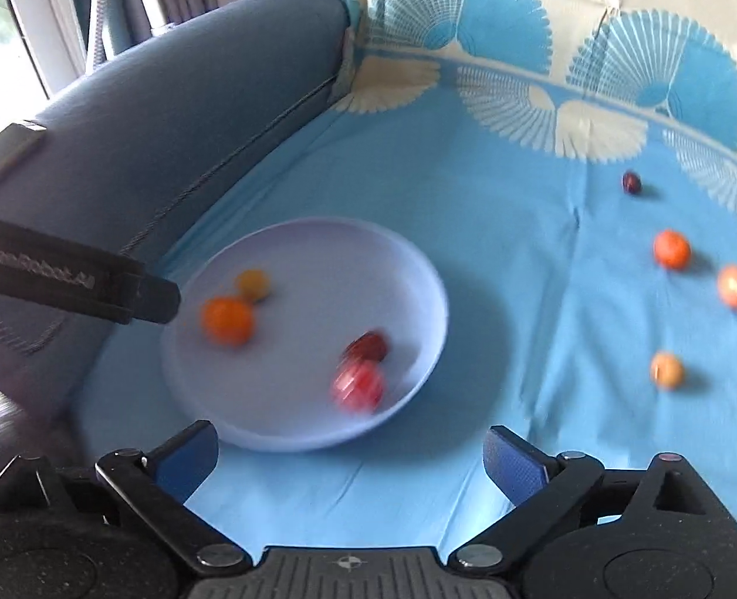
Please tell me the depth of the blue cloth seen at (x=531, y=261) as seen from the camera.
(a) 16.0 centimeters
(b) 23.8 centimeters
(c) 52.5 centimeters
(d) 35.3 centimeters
(d)
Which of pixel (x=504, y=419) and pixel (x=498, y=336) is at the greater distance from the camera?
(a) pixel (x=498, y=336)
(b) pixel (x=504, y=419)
(a)
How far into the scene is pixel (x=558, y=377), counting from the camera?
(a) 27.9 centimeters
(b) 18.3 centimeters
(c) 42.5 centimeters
(a)
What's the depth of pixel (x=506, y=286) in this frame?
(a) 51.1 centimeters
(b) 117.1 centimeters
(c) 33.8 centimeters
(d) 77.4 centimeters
(c)
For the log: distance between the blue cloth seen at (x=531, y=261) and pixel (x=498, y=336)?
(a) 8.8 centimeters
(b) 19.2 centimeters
(a)
